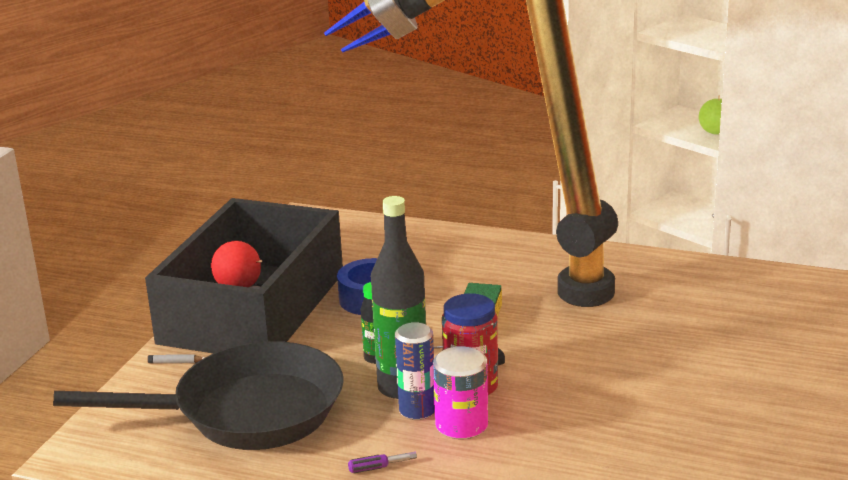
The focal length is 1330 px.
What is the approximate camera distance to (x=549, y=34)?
6.612 ft

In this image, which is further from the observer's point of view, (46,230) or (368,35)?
(46,230)

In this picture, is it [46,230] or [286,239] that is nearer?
[286,239]

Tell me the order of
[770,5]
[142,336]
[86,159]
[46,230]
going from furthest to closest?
1. [86,159]
2. [46,230]
3. [142,336]
4. [770,5]

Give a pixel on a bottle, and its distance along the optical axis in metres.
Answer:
(394, 293), 1.863 metres

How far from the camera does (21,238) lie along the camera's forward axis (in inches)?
135.34

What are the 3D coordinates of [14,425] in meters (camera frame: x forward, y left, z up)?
(3.261, 1.002, -0.454)

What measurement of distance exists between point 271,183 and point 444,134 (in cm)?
70.4

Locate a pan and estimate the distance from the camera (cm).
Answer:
[242, 394], 196.0 cm

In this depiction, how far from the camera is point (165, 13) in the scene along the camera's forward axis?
207.68 inches

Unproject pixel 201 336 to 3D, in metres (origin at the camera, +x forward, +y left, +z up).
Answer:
(2.067, 0.345, -0.150)

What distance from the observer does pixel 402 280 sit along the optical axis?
185.8 centimetres

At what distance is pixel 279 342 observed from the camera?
2010mm

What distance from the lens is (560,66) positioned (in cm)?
203.1

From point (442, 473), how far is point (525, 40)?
3.524m

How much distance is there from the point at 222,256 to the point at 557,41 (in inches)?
24.23

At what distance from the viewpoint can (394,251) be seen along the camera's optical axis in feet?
6.086

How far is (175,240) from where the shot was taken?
4141mm

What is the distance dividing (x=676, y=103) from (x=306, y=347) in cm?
146.8
